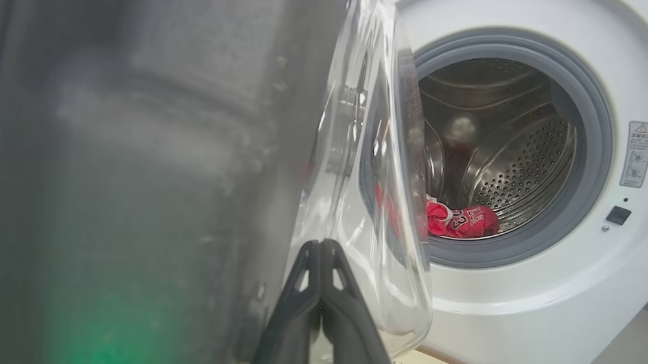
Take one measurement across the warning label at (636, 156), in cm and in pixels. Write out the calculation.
True size ≈ 7.8 cm
Opposite edges: (632, 186), (642, 122)
Size in pixels = √((642 - 632)² + (186 - 122)²) = 65 px
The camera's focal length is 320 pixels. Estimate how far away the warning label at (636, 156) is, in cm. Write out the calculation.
Depth = focal length × true size / size in pixels = 320 × 7.8 / 65 = 38.4 cm
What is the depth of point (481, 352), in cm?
53.2
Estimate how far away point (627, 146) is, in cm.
37.3
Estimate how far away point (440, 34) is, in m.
0.40
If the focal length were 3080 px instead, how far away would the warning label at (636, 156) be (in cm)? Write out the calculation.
Depth = focal length × true size / size in pixels = 3080 × 7.8 / 65 = 369.6 cm
